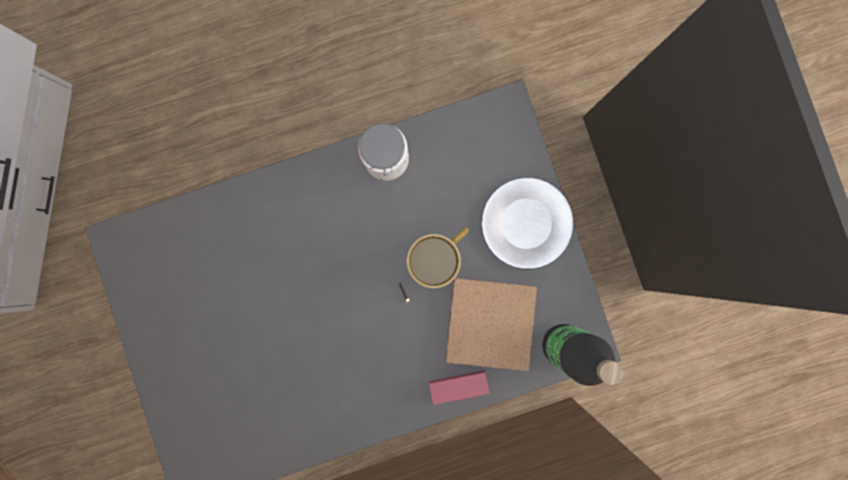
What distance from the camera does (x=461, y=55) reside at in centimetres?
199.6

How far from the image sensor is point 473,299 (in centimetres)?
114.6

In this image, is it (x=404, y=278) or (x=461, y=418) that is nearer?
(x=404, y=278)

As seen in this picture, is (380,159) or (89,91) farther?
(89,91)

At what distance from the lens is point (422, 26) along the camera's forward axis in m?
2.000

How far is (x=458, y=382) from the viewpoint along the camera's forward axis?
1.139m

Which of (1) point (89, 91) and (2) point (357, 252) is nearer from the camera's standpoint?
(2) point (357, 252)

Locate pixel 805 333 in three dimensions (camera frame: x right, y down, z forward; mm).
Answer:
(1138, 279, 1964)

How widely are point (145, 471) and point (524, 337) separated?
4.545 ft

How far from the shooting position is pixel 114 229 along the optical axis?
46.33 inches

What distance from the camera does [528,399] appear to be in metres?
1.957

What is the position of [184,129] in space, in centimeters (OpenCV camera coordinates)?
(-72.4, -33.4, 198.9)

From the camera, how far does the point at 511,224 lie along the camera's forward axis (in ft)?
3.845

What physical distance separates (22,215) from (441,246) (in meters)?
1.325

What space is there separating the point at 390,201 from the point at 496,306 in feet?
0.867

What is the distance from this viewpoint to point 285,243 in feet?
3.856

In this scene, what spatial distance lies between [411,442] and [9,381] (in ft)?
3.975
